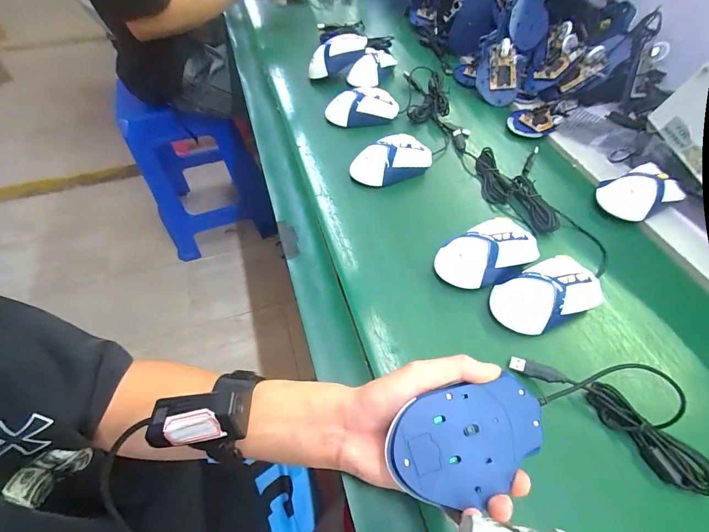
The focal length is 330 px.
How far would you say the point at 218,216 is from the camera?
4.424ft

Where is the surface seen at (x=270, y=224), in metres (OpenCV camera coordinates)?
(-0.386, -0.191, 1.539)

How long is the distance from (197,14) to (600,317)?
1112 millimetres

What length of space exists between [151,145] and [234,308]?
2.069 feet

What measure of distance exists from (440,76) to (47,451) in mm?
777

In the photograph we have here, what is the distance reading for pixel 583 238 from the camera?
0.444 metres

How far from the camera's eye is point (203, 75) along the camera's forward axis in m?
0.945

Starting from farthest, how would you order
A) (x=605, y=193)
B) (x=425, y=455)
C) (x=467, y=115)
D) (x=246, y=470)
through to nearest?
1. (x=467, y=115)
2. (x=605, y=193)
3. (x=246, y=470)
4. (x=425, y=455)

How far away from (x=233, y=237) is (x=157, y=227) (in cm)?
39.6

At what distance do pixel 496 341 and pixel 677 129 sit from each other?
400 mm

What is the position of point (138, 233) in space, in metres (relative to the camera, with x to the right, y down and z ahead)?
(-0.991, -0.148, 1.537)

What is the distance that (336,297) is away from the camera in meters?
0.368

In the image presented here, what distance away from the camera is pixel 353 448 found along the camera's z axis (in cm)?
24.7

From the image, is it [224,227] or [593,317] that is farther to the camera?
[224,227]

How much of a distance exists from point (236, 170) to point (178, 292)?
558mm

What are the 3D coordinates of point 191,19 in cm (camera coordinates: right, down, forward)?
(-43.3, -65.6, 89.0)

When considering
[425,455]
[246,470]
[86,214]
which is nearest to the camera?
[425,455]

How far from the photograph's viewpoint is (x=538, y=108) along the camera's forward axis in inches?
24.45

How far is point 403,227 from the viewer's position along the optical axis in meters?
0.457

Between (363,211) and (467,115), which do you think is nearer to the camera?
(363,211)

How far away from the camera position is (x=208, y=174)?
1.602 meters

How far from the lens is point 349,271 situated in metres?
0.413

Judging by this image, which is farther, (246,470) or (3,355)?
(246,470)
